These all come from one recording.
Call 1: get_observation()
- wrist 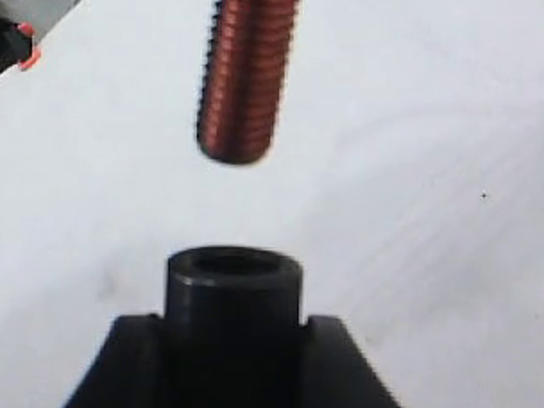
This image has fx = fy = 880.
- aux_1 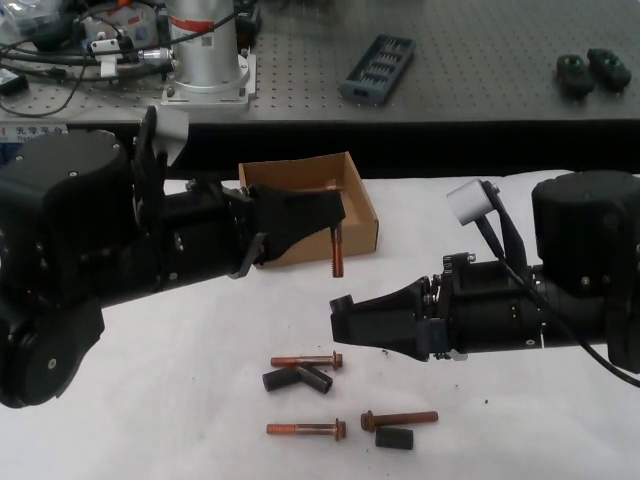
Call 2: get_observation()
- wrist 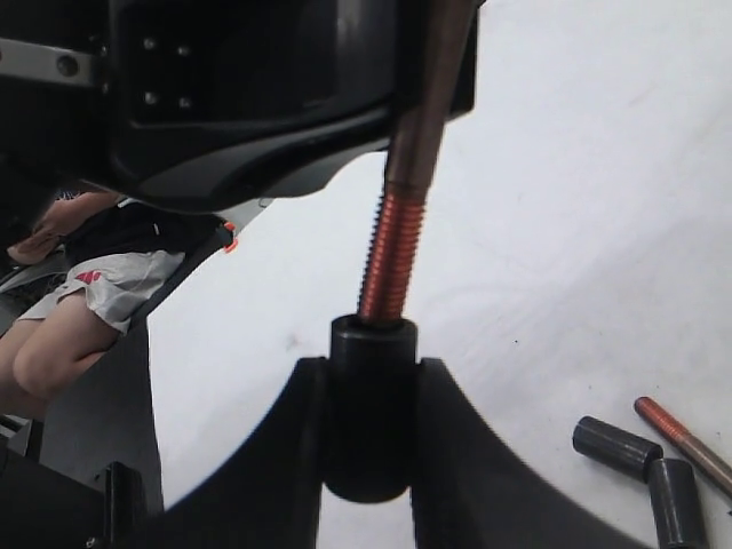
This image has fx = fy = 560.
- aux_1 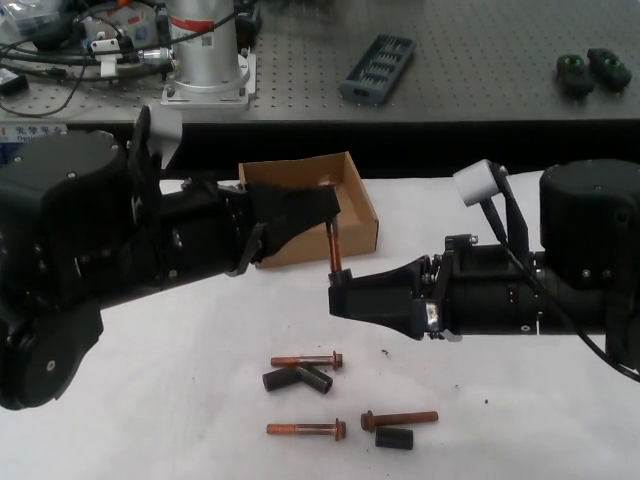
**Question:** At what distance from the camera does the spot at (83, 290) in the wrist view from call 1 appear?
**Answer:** About 437 mm from the camera.

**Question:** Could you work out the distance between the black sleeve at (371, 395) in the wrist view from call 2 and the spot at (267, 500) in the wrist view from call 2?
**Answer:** roughly 40 mm

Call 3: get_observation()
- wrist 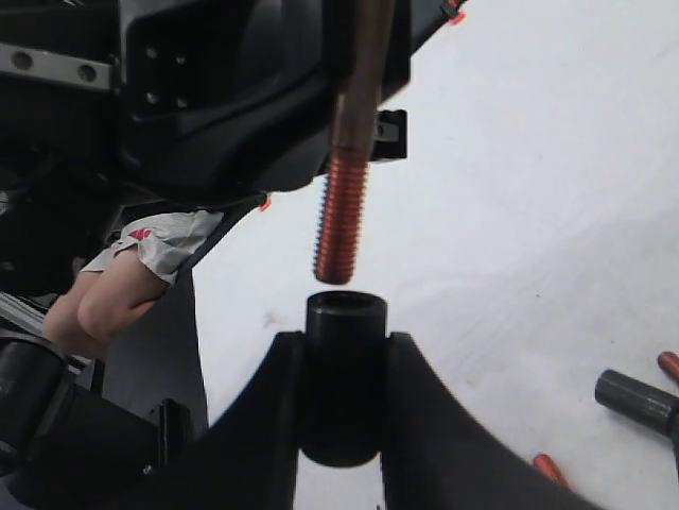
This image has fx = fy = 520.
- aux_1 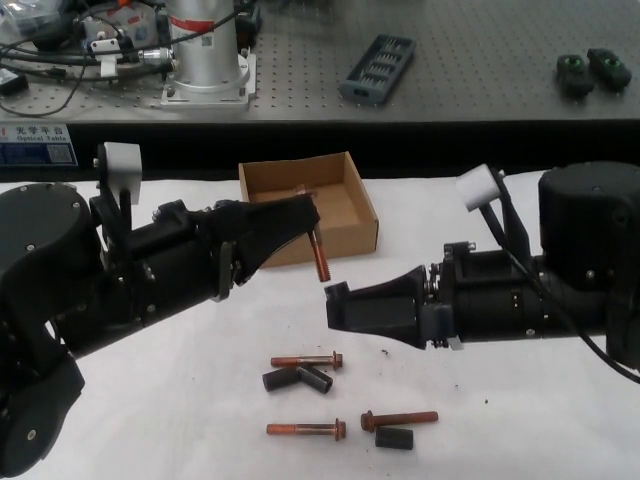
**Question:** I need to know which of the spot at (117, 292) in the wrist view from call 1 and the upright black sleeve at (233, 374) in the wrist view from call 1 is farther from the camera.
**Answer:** The farther one is the spot at (117, 292) in the wrist view from call 1.

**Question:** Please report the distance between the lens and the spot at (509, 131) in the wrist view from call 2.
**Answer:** Maybe 477 mm.

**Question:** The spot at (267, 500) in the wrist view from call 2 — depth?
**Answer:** The spot at (267, 500) in the wrist view from call 2 sits about 70 mm away.

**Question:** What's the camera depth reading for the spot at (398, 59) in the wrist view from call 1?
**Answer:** That's 396 mm.

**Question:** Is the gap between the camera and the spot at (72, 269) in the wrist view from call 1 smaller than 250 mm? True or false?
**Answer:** False

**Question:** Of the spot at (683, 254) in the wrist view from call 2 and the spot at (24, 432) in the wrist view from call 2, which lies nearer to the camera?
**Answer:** The spot at (683, 254) in the wrist view from call 2 is closer.

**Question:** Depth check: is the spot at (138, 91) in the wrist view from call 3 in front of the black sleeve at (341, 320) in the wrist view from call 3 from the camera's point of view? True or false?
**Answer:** False

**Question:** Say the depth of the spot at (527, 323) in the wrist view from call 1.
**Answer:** Approximately 288 mm.

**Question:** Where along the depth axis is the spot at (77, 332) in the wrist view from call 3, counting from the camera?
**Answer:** Estimated at 1389 mm.

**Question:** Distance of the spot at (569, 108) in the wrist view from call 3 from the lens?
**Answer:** Approximately 409 mm.

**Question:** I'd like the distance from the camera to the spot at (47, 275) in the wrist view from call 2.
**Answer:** It's 1613 mm away.

